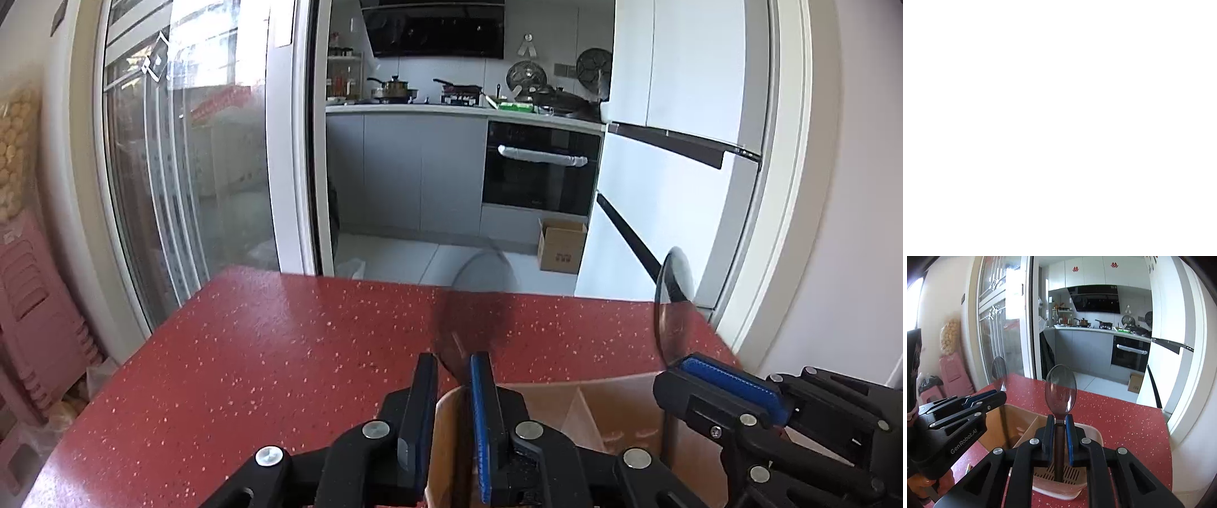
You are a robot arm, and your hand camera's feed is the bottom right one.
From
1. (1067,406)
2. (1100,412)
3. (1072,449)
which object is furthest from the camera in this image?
(1100,412)

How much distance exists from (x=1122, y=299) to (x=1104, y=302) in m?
0.34

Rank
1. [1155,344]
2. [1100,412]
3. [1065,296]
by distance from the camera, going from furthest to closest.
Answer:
[1065,296] → [1155,344] → [1100,412]

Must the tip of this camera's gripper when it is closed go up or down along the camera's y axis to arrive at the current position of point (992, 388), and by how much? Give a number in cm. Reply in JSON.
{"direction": "up", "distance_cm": 3.5}

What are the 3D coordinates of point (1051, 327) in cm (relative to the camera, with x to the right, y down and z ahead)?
(-12.1, -106.6, 190.9)

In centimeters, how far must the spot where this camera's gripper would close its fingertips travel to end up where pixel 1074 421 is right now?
20.1

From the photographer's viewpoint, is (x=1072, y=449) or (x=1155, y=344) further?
(x=1155, y=344)

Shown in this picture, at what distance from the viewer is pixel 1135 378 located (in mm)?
1391

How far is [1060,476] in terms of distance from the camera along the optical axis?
0.09m

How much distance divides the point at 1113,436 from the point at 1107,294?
215.3cm

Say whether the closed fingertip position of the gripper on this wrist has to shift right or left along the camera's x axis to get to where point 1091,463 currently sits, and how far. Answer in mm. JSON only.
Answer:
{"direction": "right", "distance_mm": 17}

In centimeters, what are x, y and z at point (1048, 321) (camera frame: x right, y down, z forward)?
(-21.7, -133.1, 209.4)

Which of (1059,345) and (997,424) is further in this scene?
(1059,345)

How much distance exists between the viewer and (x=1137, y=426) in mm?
279

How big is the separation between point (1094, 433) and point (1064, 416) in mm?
41

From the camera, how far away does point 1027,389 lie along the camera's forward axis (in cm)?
48.0

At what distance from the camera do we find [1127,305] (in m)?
1.45

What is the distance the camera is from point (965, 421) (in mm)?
76

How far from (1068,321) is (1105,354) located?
1100 mm

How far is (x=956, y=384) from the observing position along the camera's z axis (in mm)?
1008

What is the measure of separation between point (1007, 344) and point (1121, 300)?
2059 mm

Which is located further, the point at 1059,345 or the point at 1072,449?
the point at 1059,345

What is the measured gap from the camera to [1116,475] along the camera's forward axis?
0.05 meters

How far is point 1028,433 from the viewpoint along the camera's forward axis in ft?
0.45

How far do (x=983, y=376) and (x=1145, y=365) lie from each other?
6.642ft

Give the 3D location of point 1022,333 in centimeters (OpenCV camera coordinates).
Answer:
(-17.0, -25.3, 49.4)

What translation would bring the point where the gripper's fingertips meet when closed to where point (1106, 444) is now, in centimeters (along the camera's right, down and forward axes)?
(11.0, 9.6, 11.3)
